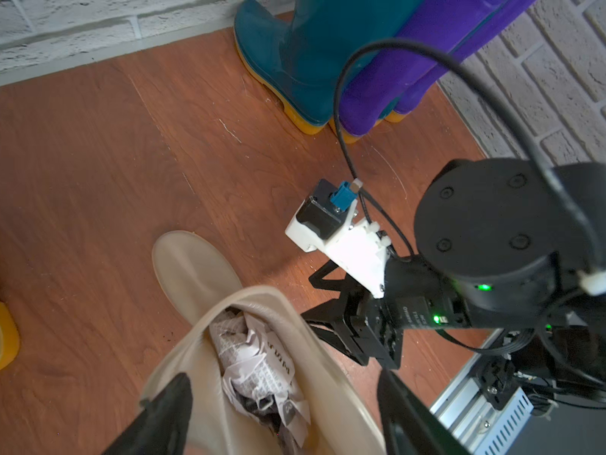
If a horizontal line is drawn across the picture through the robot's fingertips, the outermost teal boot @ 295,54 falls above it.
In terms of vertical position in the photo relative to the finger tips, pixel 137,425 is further down.
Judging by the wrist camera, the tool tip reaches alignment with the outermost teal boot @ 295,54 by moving up.
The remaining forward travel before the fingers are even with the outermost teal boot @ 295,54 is 385 mm.
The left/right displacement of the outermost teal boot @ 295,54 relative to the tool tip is 15 mm to the right.
